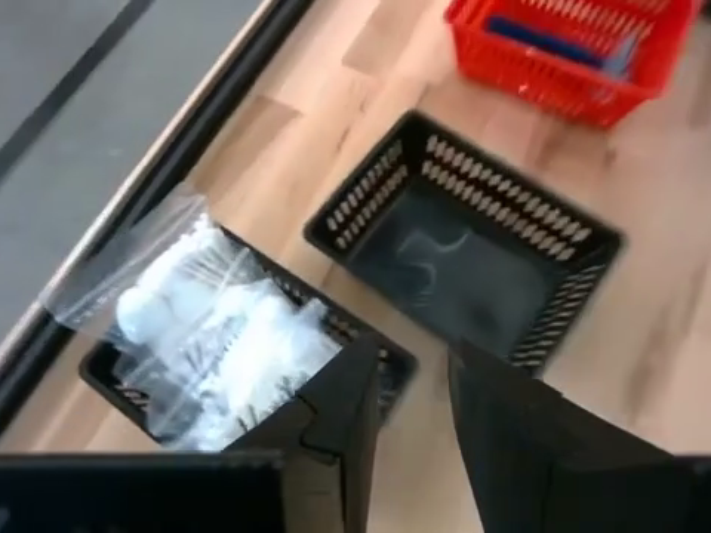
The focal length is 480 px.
how far between point column 205, row 267 and point column 145, row 114
I need it in inches. Round it.
roughly 47 inches
Estimate the camera's range to point column 145, row 114. I need it in inches. Round it.
About 50 inches from the camera.
How far away from the viewer does point column 39, row 159 sit? I need it in inches. Round it.
It's roughly 50 inches from the lens.
Quick one: point column 433, row 458 nearer the lens than point column 664, row 185?
yes
Quick one: point column 205, row 267 or point column 353, row 221, which is farther out from the camera?
I'd go with point column 353, row 221.
distance camera point column 531, row 316
I need it in inches. Round it.
Roughly 12 inches from the viewpoint.
